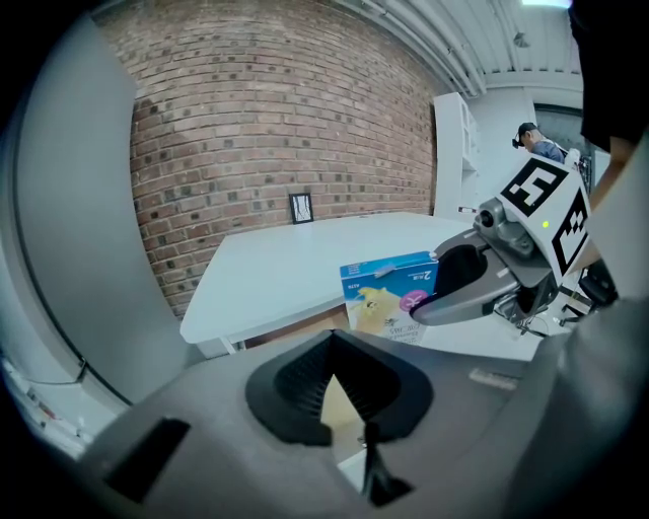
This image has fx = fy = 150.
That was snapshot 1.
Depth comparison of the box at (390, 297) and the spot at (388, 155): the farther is the spot at (388, 155).
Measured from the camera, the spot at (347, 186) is 857 millimeters away.
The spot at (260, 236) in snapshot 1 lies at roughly 575 millimeters from the camera.
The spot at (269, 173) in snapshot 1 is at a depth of 634 millimeters.
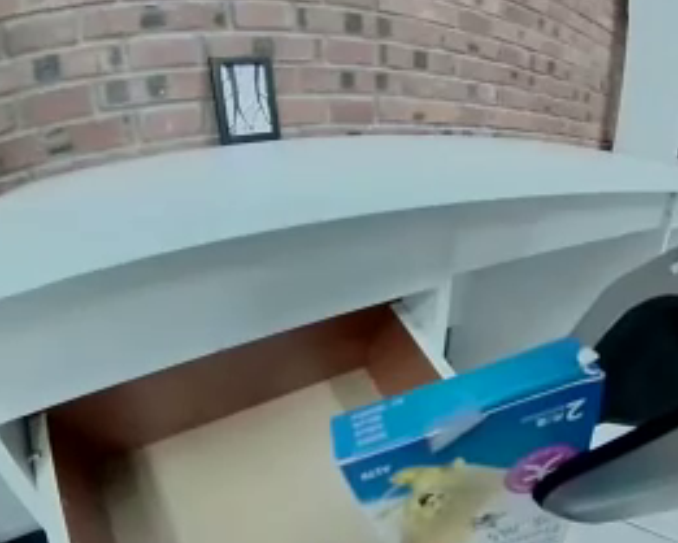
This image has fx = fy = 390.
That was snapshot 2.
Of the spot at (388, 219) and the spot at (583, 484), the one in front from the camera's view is the spot at (583, 484).
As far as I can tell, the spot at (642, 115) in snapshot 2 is 1219 millimeters from the camera.
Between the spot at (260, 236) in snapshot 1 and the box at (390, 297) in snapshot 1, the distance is 563 millimeters.
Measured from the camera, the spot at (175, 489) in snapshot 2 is 277 millimeters away.
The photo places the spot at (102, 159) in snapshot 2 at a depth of 614 millimeters.
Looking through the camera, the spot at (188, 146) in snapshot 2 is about 687 millimeters away.
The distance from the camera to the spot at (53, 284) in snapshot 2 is 164 millimeters.
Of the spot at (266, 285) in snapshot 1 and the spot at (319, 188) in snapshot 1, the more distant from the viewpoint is the spot at (319, 188) in snapshot 1.
